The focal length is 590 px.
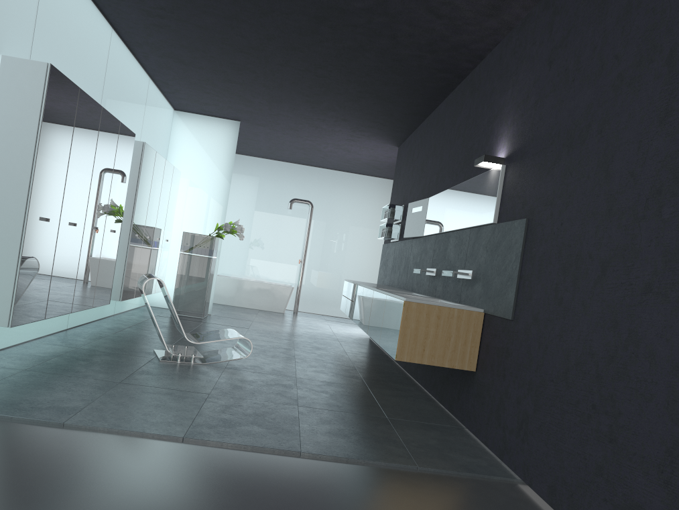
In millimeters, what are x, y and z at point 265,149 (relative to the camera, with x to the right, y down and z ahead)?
(-1762, -2498, 14134)

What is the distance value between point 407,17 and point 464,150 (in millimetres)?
1671

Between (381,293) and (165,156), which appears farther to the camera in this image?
(165,156)

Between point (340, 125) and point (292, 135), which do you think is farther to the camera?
point (292, 135)

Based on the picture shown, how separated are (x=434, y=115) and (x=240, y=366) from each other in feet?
15.3

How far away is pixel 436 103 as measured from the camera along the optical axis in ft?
27.9

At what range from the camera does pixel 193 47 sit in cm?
774

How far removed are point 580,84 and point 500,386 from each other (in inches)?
91.1

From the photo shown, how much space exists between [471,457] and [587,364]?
1.41 meters

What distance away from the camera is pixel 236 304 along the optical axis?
1409cm

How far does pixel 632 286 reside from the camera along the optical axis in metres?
3.12

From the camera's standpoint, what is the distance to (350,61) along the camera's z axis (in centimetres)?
735

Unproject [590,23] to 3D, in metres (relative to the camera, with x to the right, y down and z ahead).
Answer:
(1.72, -1.59, 4.13)

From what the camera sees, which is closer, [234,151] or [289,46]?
[289,46]

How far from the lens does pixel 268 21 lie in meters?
6.52

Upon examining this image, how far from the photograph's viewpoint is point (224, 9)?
6375 mm

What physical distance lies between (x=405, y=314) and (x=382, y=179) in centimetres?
1070

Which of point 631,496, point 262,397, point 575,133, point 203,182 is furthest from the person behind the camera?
point 203,182

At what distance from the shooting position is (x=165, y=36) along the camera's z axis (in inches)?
294

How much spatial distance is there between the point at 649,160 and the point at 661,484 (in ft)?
5.33

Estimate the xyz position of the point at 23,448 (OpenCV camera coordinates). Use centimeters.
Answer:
(-178, 109, 332)

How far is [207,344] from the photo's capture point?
785 centimetres

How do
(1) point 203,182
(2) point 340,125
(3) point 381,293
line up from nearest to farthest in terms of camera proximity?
(3) point 381,293 < (2) point 340,125 < (1) point 203,182
